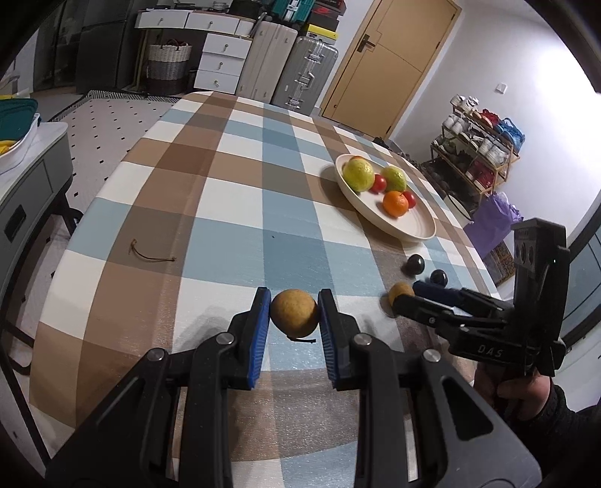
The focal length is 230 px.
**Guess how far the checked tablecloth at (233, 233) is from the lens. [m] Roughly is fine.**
0.20 m

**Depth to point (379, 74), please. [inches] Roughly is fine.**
73 in

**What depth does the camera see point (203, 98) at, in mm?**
408 mm

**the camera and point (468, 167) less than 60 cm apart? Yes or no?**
no

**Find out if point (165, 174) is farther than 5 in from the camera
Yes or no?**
yes

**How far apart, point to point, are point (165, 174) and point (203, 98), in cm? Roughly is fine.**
30 cm

